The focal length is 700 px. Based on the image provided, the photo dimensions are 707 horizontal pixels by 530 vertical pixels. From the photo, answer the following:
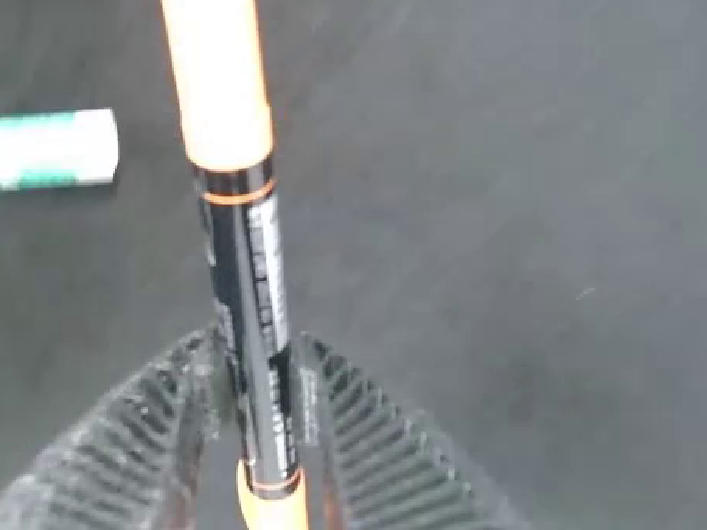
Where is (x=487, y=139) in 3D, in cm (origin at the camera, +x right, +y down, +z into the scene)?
(5.5, -5.2, 29.4)

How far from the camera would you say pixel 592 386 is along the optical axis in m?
0.305

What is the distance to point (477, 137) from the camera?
293mm

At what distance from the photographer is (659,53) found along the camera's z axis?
310mm

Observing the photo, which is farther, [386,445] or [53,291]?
[53,291]

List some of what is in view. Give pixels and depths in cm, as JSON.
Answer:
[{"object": "marker", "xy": [240, 252], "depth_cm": 10.9}]

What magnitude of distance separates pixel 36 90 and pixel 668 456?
11.72 inches

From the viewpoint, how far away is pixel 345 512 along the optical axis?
91mm

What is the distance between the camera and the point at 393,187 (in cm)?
28.7

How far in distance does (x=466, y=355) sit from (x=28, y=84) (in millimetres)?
202

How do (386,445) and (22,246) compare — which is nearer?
(386,445)

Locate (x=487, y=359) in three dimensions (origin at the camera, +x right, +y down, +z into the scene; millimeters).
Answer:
(55, 39, 295)

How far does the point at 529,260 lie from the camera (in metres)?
0.299

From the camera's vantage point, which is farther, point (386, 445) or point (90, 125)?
point (90, 125)

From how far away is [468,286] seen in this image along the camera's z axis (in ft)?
0.962

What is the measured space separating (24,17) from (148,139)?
0.064 meters

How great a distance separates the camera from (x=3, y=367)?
0.258 metres

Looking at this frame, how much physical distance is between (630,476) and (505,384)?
68 mm
